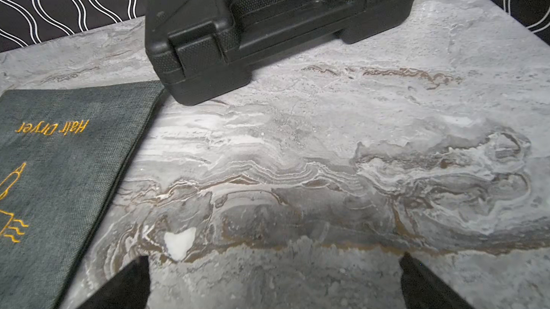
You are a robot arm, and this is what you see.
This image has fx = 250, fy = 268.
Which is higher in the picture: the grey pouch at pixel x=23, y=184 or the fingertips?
The grey pouch at pixel x=23, y=184 is higher in the picture.
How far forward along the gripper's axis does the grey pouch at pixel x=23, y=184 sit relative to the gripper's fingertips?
That'd be 10.6 cm.
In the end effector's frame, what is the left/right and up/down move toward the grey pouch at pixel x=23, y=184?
Move the gripper 21.3 cm to the left and 4.4 cm down.
